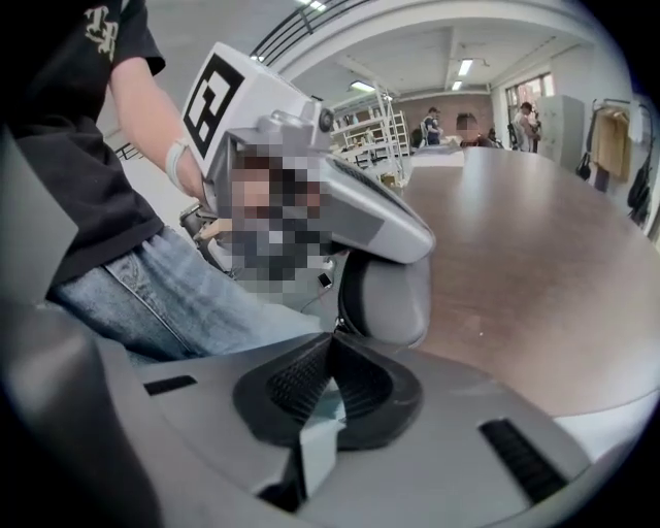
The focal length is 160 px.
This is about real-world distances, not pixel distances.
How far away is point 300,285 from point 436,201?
1.266 m

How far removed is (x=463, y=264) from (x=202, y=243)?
211.0cm

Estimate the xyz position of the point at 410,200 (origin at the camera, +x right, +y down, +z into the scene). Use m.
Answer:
(0.163, -0.121, 0.295)

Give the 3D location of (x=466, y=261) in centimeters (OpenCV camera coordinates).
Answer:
(15.9, 0.3, 15.1)

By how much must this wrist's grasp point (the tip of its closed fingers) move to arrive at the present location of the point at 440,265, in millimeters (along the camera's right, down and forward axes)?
(135, -45, 57)

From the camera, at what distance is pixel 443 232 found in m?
0.199

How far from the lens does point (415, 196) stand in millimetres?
304

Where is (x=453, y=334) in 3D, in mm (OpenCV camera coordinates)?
(106, 67, 109)

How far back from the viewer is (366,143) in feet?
8.333

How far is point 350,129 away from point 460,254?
3022 mm

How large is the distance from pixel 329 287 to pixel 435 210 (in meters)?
1.064

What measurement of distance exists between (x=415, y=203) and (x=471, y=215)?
0.109m

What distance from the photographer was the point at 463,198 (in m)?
0.246

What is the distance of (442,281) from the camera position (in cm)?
14.9

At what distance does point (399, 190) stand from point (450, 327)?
2.823m

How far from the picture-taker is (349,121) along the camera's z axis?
2158mm

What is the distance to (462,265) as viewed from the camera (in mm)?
150

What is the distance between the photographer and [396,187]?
2581 millimetres

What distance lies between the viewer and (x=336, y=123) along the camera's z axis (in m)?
2.330
